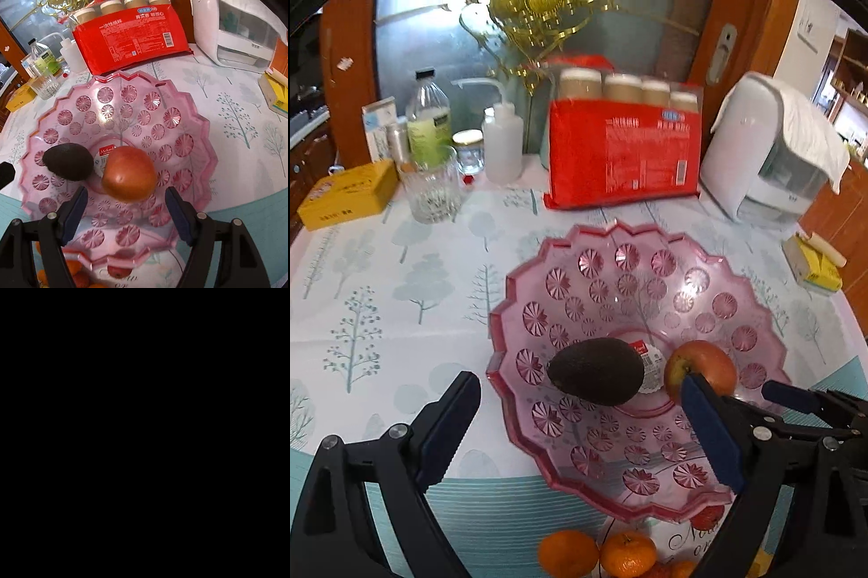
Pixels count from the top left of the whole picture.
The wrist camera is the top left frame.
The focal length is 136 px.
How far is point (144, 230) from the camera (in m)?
0.12
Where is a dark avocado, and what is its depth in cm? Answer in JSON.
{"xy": [68, 161], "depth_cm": 17.0}
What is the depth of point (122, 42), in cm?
24.1
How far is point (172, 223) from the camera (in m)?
0.11
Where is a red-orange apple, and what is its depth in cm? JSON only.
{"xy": [129, 175], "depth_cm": 13.6}
